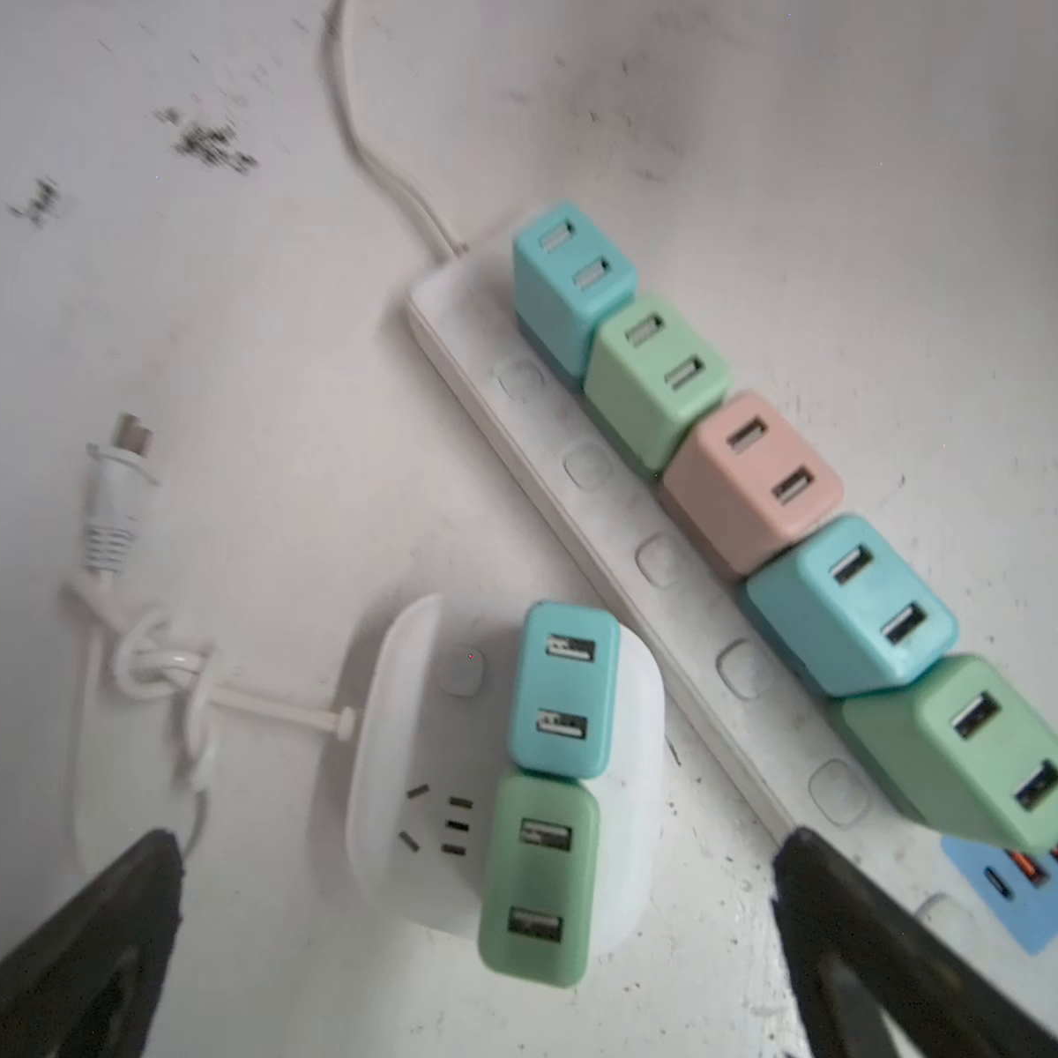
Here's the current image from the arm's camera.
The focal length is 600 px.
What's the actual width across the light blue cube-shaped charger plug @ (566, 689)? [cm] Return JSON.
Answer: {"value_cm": 2.6}
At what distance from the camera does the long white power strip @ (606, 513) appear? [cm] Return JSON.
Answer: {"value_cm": 21.3}
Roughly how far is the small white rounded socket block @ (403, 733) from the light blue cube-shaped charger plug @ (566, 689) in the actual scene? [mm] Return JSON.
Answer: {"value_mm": 69}
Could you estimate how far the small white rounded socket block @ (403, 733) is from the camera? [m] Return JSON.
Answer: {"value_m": 0.196}
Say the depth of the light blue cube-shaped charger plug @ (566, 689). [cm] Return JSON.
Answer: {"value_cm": 15.3}
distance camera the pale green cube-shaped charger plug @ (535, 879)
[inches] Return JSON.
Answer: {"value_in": 5.5}
